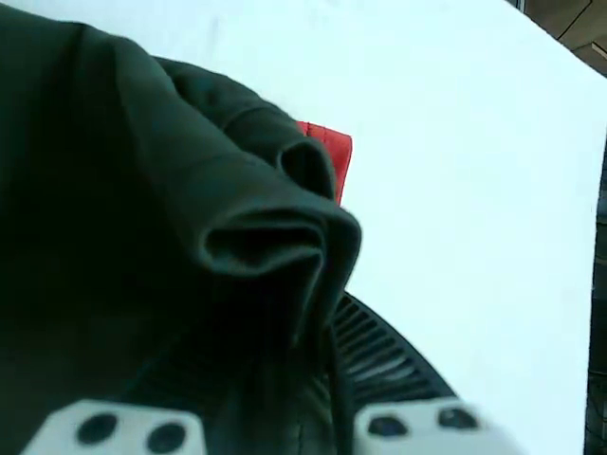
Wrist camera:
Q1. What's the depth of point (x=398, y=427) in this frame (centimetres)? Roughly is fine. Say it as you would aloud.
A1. seven centimetres

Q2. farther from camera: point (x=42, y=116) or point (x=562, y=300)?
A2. point (x=562, y=300)

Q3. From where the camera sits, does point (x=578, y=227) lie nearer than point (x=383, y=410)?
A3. no

